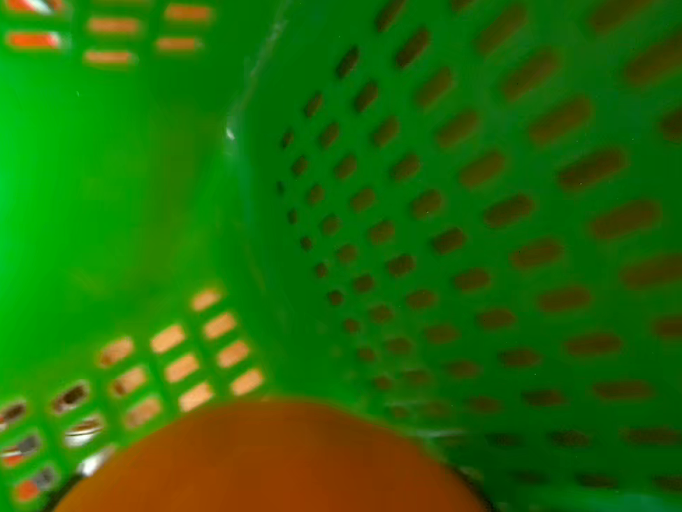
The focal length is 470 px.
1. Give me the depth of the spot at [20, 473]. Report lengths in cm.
9.1 centimeters
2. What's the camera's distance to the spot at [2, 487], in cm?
8.9 centimeters
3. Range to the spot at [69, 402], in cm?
9.7 centimeters
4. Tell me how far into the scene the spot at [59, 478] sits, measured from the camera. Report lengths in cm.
9.4 centimeters
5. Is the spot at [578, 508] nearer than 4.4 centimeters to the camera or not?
no
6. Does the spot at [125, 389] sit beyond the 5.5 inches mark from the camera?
no
